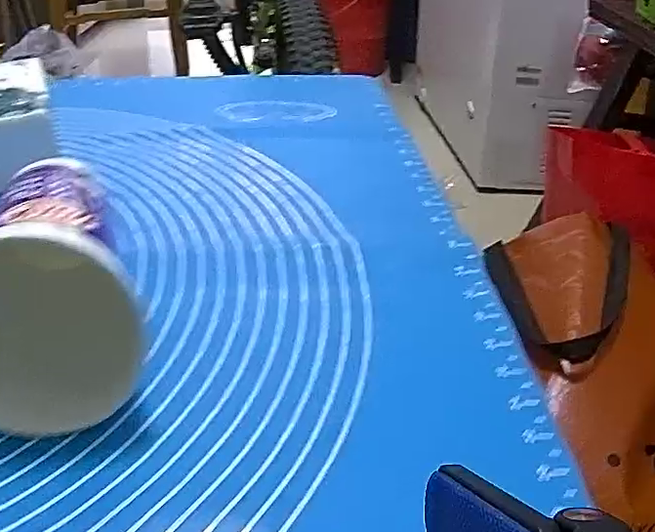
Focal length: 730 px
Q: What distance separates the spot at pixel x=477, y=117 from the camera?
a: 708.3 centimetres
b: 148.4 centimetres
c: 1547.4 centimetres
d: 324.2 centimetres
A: b
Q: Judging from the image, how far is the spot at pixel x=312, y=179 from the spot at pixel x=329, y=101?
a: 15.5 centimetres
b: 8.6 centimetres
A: a
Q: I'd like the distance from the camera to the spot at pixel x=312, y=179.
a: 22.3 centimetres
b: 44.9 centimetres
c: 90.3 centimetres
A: b
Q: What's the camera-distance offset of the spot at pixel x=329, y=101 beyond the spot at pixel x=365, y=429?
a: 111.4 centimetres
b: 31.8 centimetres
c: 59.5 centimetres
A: b
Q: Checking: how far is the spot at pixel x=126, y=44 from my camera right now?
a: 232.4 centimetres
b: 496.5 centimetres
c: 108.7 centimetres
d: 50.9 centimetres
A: a
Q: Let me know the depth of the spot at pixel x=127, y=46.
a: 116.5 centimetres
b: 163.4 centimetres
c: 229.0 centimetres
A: c
